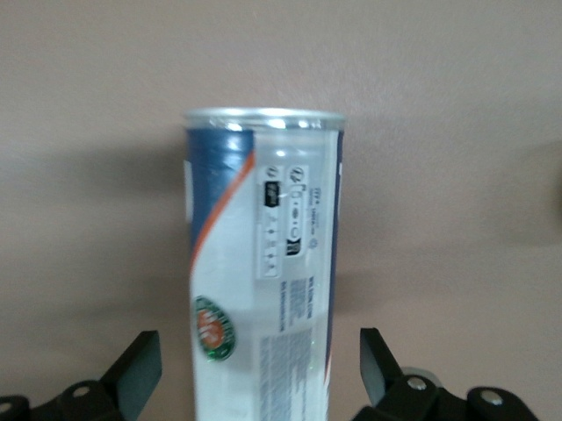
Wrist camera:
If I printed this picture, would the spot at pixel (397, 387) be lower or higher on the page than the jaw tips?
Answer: lower
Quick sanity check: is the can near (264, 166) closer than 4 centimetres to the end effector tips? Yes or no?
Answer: no
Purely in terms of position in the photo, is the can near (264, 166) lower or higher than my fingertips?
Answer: higher
